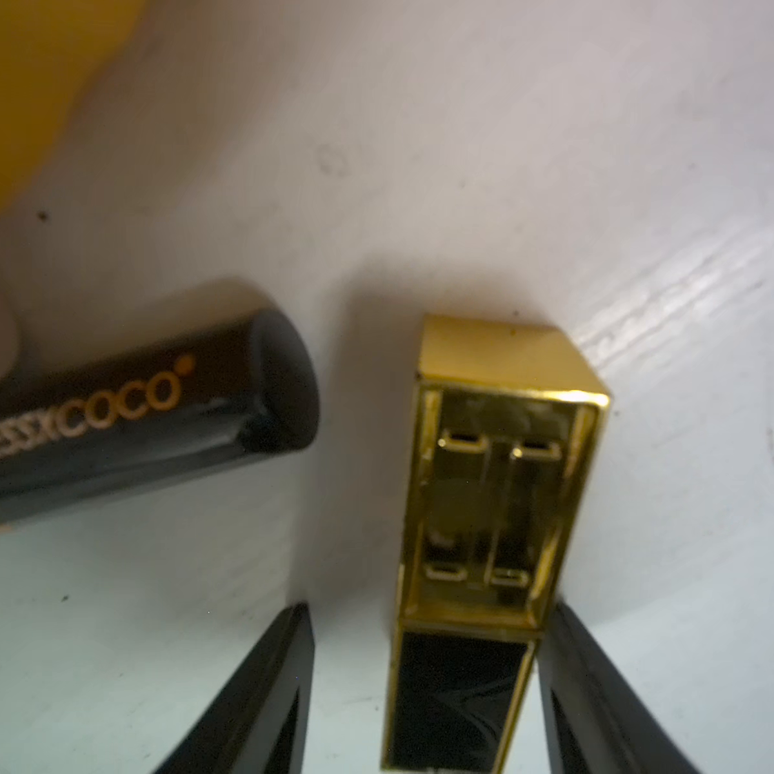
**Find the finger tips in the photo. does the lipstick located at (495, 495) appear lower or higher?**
higher

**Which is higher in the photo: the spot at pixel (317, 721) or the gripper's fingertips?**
the gripper's fingertips

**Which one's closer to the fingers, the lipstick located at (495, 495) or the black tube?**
lipstick

